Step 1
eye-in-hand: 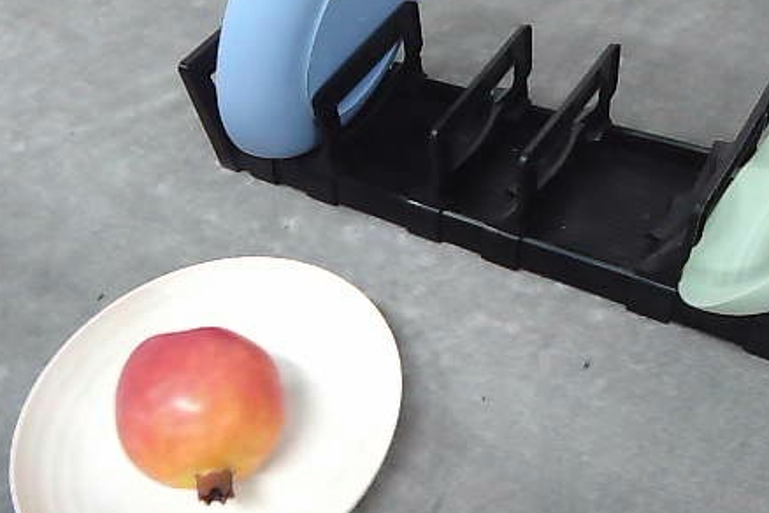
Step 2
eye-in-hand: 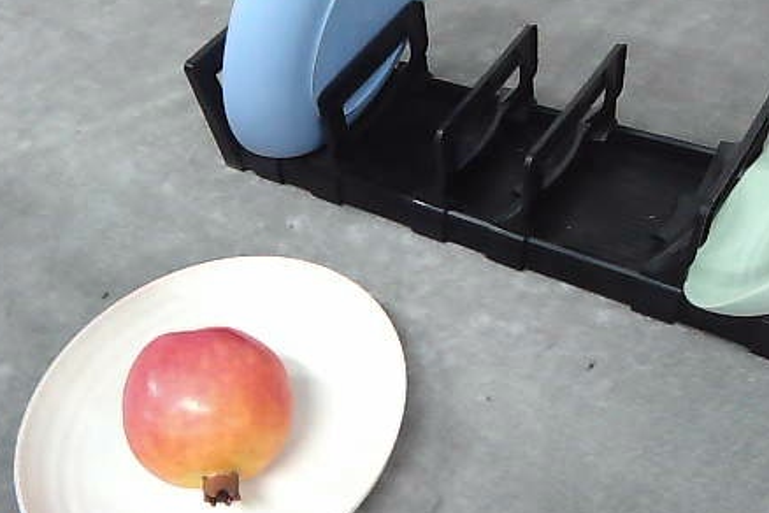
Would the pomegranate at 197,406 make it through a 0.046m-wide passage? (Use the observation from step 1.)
no
